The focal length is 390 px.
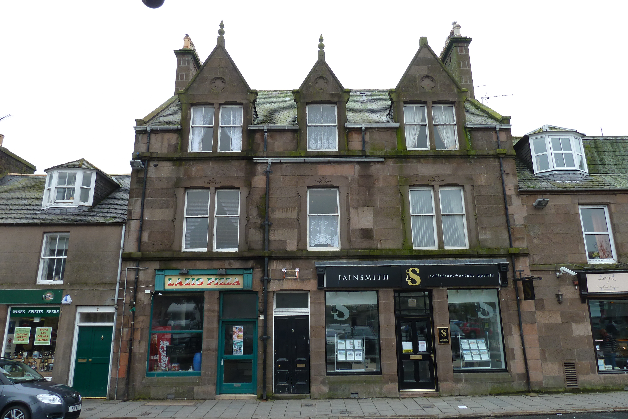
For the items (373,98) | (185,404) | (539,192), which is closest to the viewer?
(185,404)

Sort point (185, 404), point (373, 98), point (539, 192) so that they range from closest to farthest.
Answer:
1. point (185, 404)
2. point (539, 192)
3. point (373, 98)

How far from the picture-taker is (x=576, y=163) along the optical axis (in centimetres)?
1608

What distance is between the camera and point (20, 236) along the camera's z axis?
592 inches

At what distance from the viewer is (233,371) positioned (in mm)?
13594

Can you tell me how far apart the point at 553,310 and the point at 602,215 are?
449 cm

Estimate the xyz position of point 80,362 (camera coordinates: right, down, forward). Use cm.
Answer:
(-826, 543, 1381)

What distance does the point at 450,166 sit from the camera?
1509 centimetres

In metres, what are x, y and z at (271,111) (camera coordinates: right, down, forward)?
(-1.91, -4.44, 17.67)

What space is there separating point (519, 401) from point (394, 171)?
8.66m

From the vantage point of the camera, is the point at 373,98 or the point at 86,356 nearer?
the point at 86,356

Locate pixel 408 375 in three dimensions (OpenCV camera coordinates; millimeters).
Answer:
(3306, 5790, 13617)

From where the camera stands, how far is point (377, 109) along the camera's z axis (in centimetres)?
1752

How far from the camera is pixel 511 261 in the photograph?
14.3 m

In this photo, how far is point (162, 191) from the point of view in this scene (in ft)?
48.5

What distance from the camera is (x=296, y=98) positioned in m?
15.6

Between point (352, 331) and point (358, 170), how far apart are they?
5.94 meters

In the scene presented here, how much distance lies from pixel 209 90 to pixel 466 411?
14.5 m

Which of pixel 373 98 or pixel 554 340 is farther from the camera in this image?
pixel 373 98

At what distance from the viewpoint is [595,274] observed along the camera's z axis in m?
14.4

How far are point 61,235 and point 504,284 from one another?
55.2 ft

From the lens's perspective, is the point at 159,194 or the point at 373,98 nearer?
the point at 159,194

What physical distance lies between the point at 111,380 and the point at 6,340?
4.45 metres
